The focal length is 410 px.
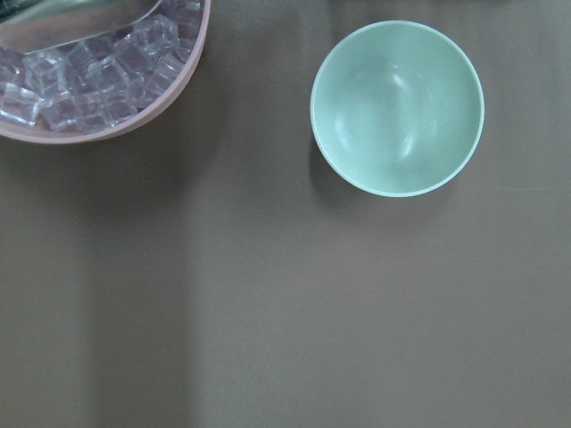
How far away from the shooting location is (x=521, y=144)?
0.38 metres

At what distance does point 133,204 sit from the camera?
359 mm

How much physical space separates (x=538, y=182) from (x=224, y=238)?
0.29 meters

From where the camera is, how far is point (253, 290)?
0.37 metres

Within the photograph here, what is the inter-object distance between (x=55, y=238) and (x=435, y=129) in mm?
339

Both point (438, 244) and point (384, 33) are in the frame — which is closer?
point (384, 33)

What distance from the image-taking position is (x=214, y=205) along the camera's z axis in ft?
1.19

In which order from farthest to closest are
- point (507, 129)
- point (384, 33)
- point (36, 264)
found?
1. point (507, 129)
2. point (36, 264)
3. point (384, 33)

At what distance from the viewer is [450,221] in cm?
37.5

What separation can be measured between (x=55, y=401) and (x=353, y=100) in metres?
0.37

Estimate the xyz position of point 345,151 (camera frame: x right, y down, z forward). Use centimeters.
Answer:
(5.1, -5.3, 35.3)

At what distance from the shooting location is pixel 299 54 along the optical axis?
36.7 centimetres

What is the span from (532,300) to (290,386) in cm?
23.6

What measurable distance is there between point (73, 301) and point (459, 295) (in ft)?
1.12

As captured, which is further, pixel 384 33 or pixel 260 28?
pixel 260 28

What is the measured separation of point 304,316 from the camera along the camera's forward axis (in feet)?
1.21

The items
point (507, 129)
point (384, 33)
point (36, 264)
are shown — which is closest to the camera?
point (384, 33)

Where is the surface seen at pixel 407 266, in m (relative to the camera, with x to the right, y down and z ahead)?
(0.109, 0.048, 0.373)

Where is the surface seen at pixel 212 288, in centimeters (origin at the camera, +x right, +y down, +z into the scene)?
(-6.5, 6.7, 36.4)

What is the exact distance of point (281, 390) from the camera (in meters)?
0.37

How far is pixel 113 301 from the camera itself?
0.36 metres

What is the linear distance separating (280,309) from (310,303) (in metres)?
0.03

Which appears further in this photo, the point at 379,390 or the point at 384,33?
the point at 379,390
